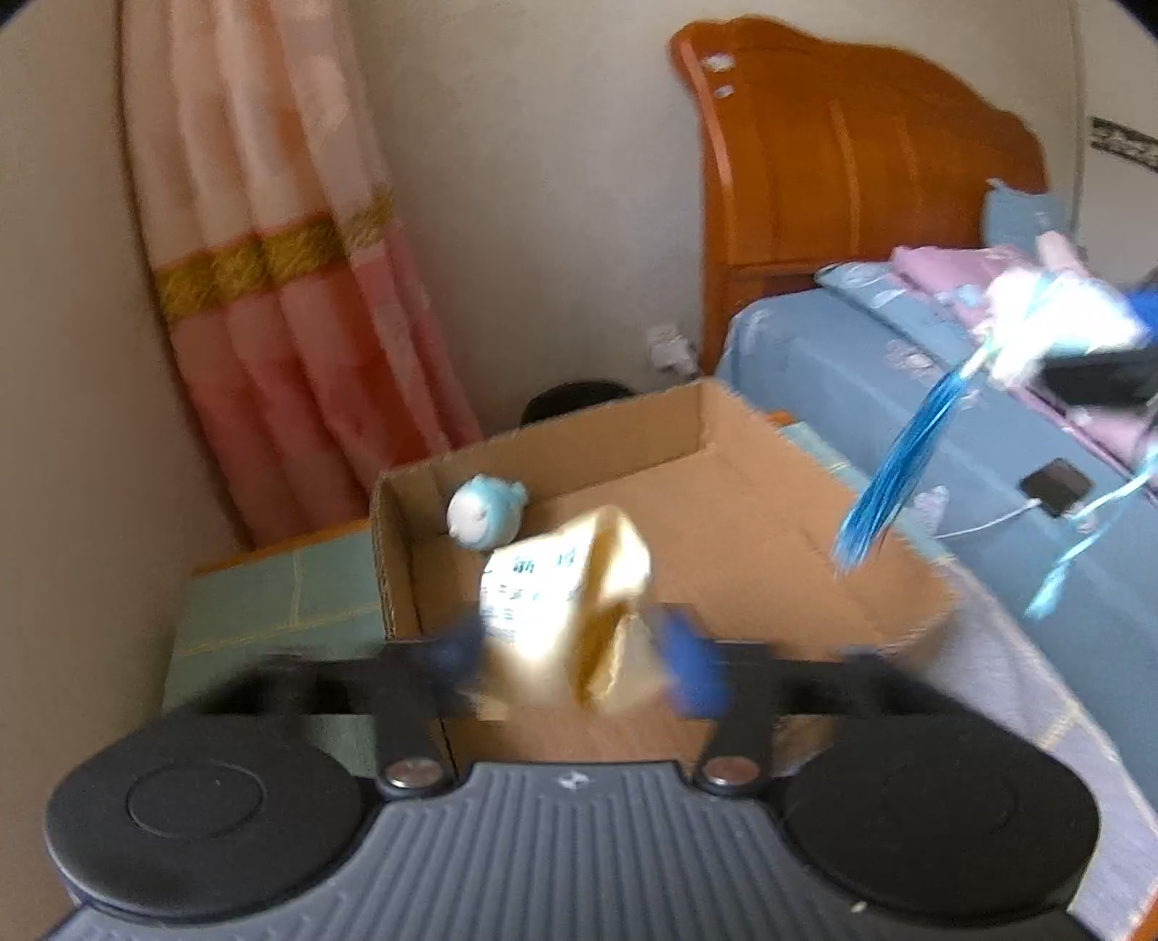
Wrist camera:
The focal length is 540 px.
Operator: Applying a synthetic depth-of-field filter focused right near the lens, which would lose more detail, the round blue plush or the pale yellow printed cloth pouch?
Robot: The round blue plush.
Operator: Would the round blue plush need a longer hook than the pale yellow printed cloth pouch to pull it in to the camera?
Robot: Yes.
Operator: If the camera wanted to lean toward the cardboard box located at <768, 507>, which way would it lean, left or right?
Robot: Right.
